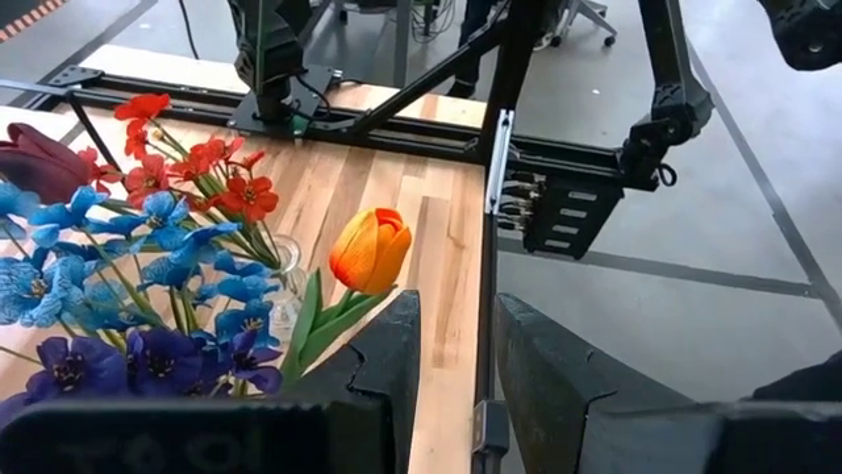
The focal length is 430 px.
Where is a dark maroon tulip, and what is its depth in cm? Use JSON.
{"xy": [42, 166], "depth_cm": 24.1}
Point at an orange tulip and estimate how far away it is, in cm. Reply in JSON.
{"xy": [375, 238], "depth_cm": 19.3}
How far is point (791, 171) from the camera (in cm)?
239.9
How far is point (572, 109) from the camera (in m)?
2.479
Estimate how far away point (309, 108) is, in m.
0.718
